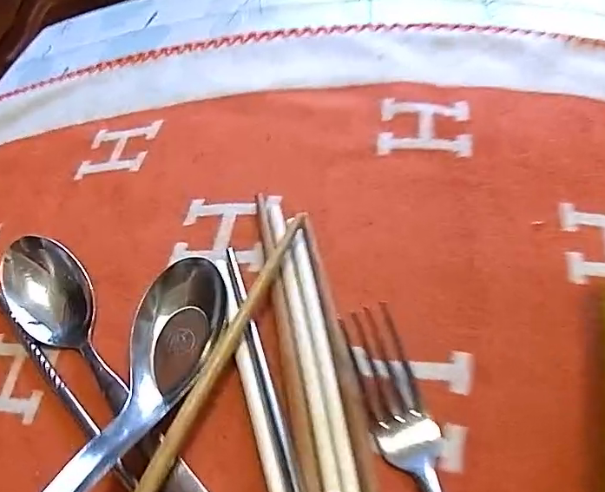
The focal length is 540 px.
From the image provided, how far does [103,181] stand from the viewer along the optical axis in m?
0.287

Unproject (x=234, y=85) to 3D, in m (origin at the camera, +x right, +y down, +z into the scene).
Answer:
(-0.039, -0.101, 0.319)

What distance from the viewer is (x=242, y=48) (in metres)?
0.348

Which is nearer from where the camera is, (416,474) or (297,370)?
(416,474)

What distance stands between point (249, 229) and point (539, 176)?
13.8cm

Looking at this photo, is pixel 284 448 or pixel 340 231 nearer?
pixel 284 448

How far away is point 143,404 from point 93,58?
0.333 meters

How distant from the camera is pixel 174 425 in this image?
177 millimetres

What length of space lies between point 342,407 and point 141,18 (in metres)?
0.404

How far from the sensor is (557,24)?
0.324 metres

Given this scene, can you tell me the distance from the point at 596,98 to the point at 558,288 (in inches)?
5.60

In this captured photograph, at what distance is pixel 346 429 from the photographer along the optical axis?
0.171 metres

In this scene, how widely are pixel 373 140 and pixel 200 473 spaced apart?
0.177 meters

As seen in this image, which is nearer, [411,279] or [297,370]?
[297,370]

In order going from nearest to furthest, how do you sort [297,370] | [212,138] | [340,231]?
[297,370]
[340,231]
[212,138]

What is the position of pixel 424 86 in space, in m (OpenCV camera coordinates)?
(0.069, -0.092, 0.287)

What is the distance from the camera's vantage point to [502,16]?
1.107 ft

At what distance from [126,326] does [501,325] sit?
0.508 ft

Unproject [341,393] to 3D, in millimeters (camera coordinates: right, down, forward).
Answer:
(14, 51, 180)

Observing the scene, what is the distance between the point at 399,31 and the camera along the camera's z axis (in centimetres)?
32.7

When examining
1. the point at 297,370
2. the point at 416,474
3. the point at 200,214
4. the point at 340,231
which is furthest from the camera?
the point at 200,214

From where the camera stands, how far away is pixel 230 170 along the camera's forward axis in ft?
0.881

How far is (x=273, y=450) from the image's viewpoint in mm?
169
